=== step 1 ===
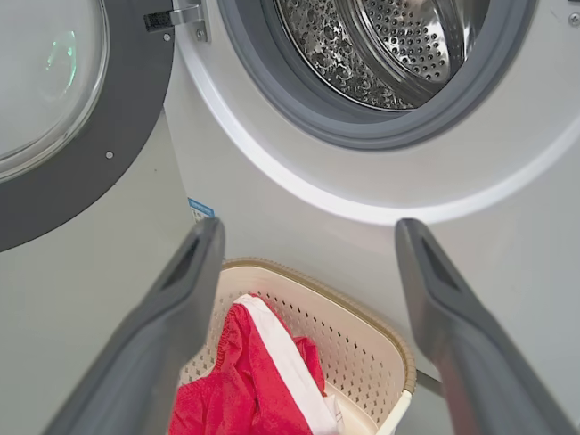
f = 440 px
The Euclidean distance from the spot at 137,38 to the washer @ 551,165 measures 40.4cm.
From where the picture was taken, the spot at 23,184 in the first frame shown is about 44.1cm away.
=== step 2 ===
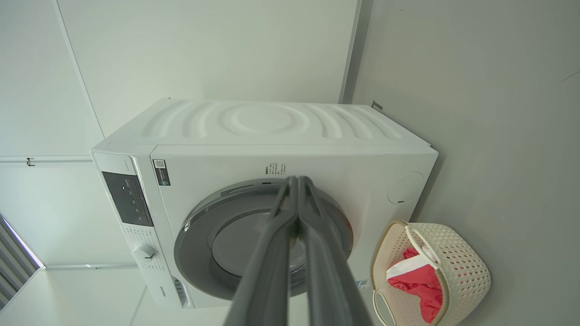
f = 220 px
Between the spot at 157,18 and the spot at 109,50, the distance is 18.2cm.
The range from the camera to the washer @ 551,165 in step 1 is 31.5cm.
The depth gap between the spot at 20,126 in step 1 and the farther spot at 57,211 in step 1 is 11.8cm.
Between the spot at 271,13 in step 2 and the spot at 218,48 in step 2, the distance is 19.6cm.
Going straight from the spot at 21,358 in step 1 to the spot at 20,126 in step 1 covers 44.2cm.
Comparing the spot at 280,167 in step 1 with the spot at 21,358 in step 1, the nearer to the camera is the spot at 280,167 in step 1.
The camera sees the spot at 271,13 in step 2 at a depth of 67.3cm.
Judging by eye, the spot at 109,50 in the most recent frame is 66.2cm from the camera.
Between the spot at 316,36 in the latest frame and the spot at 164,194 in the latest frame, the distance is 64.6cm.
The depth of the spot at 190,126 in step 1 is 57.5cm.
